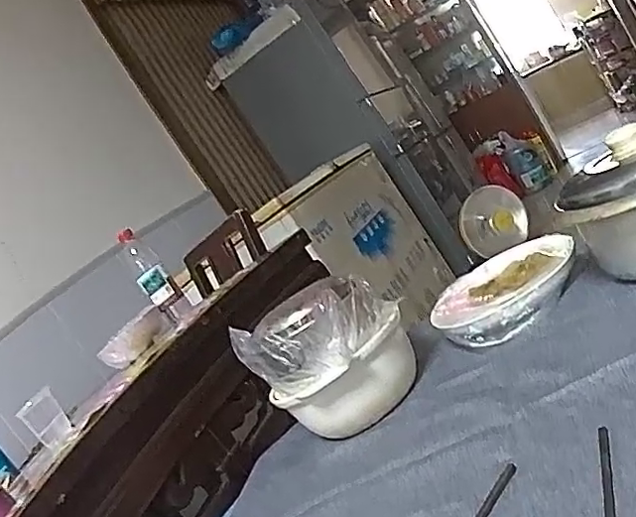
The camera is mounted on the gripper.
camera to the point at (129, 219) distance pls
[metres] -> The depth is 2.4 metres.
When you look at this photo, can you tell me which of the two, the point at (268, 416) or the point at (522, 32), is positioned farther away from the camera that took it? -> That would be the point at (522, 32).
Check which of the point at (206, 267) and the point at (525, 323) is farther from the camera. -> The point at (206, 267) lies farther out.
